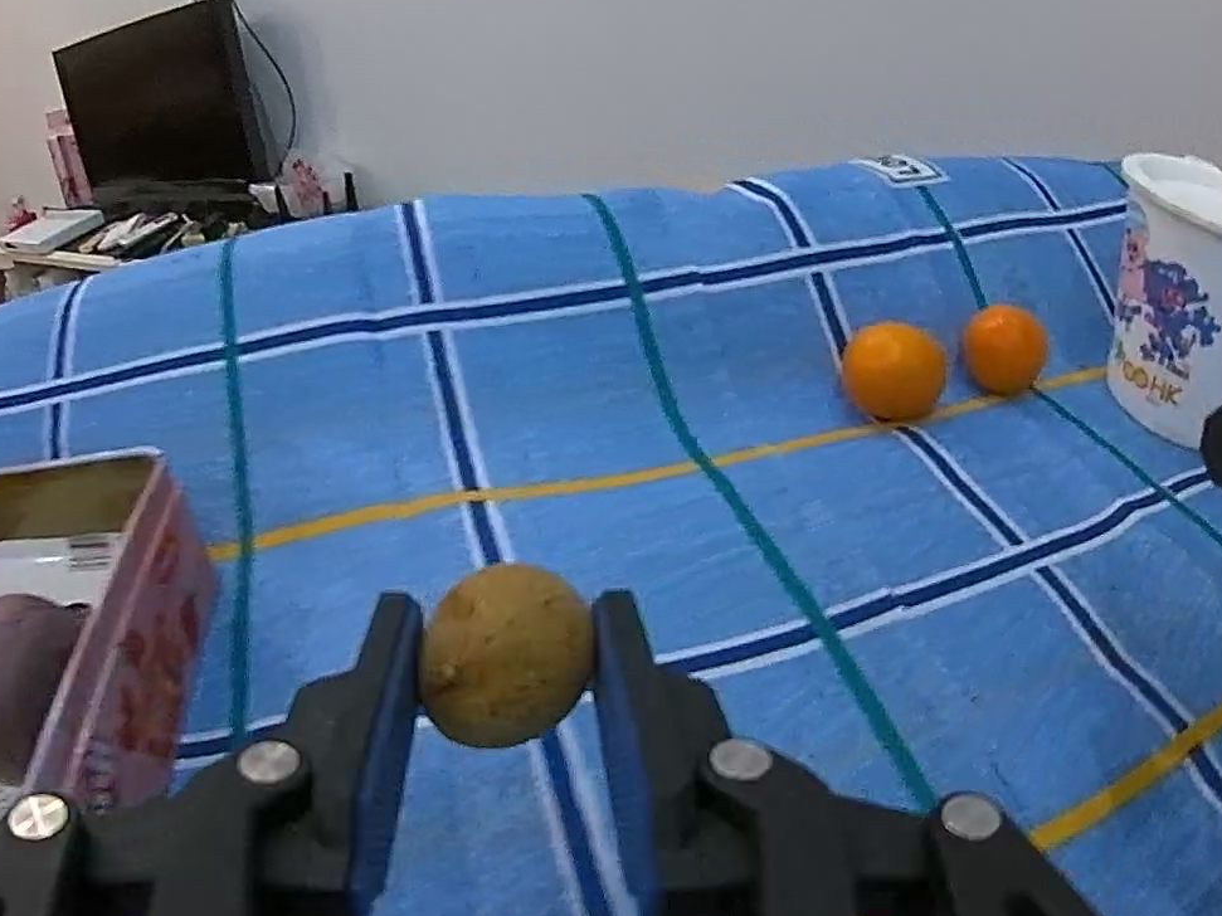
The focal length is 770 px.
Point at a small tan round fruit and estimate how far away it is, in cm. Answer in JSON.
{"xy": [509, 648], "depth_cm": 10.8}
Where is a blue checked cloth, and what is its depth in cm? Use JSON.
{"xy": [1040, 580], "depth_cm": 18.6}
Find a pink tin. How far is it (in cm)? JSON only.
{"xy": [117, 716], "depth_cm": 15.5}
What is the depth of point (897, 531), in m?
0.215
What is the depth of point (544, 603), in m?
0.113
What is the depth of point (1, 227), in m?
2.757
